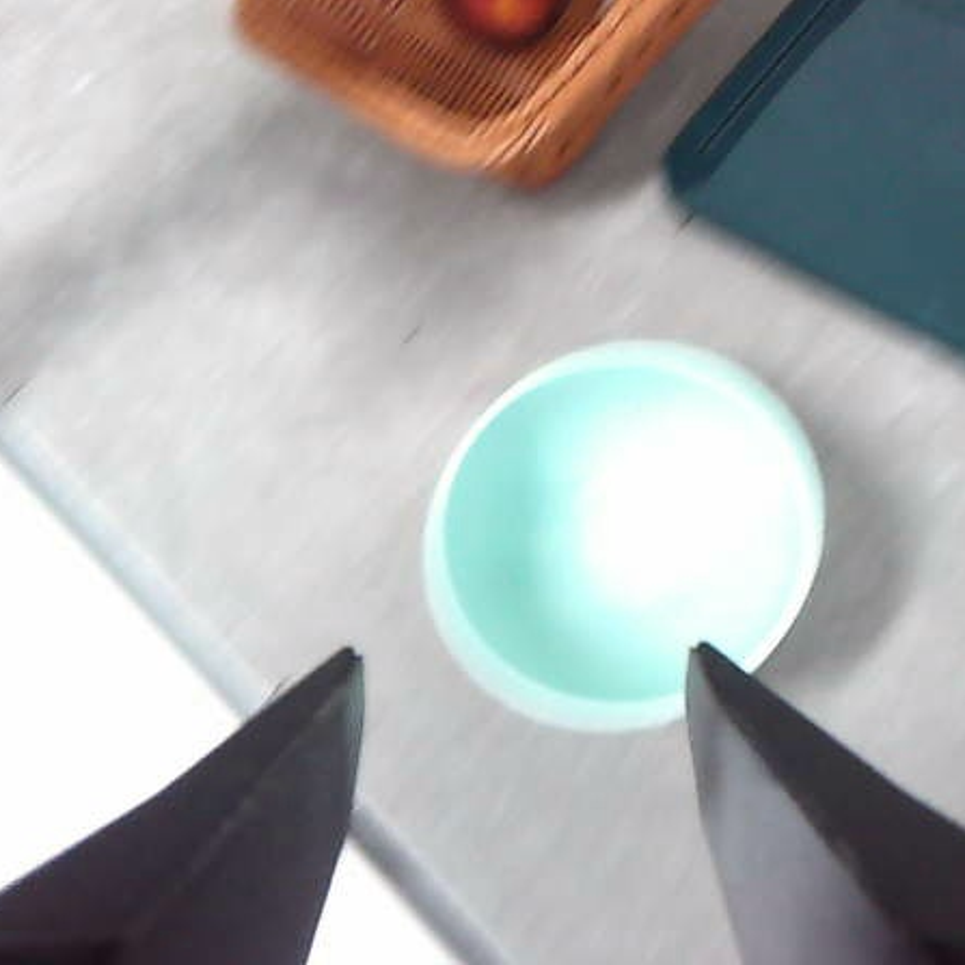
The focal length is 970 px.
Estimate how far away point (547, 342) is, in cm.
39.4
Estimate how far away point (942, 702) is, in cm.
29.7
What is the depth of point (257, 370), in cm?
43.6
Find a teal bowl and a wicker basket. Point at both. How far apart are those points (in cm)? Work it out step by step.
Teal bowl: pixel (624, 517), depth ≈ 35.4 cm
Wicker basket: pixel (342, 5), depth ≈ 47.4 cm
Gap in the image plane ≈ 27.0 cm
Depth gap = 47.4 − 35.4 = 12.0 cm
Straight-line distance = √(gap in the image plane² + depth gap²) = √(27.0² + 12.0²) = 29.5 cm
